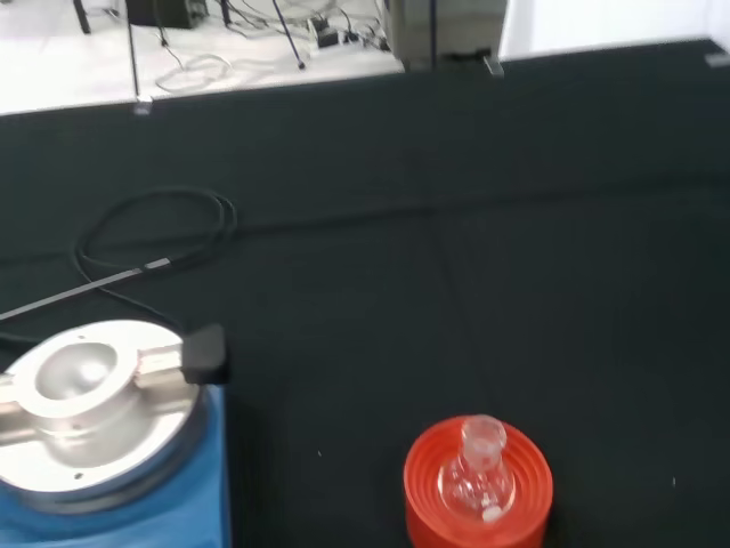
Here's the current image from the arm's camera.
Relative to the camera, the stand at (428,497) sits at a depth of 45.2 centimeters.
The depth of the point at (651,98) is 89.7 centimeters.
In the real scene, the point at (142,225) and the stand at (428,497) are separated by 45.9 centimeters, point to point.
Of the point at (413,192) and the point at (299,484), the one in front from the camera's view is the point at (299,484).
